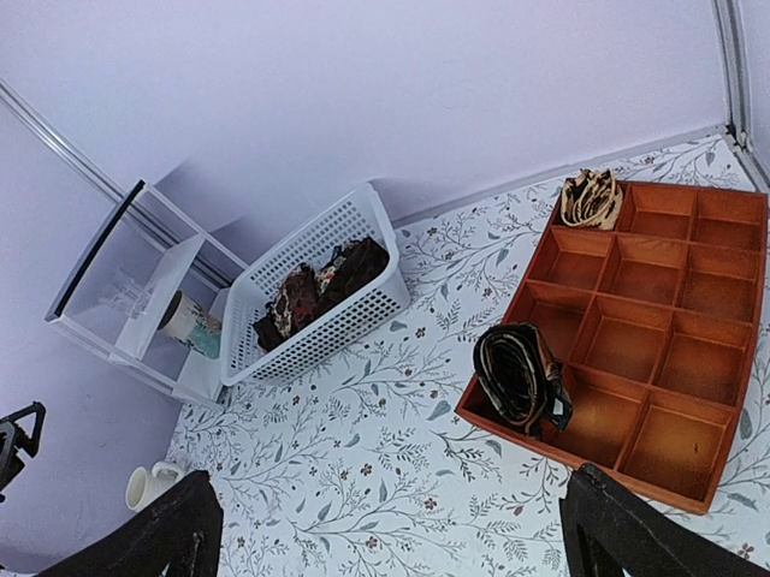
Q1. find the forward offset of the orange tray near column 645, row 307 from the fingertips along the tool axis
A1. 24.4 cm.

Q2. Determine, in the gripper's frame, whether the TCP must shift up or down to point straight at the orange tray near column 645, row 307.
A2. Down.

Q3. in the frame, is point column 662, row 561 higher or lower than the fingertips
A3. Lower.

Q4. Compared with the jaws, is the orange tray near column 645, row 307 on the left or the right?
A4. Right.

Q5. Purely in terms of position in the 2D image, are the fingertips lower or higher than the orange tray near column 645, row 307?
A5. Lower.

